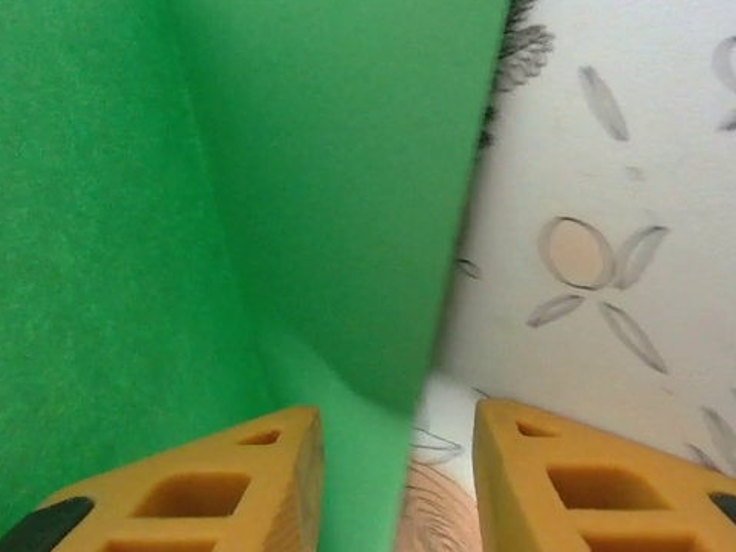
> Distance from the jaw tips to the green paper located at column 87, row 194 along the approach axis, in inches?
0.6
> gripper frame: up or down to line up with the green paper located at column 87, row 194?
up
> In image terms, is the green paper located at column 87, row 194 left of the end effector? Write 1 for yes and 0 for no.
1
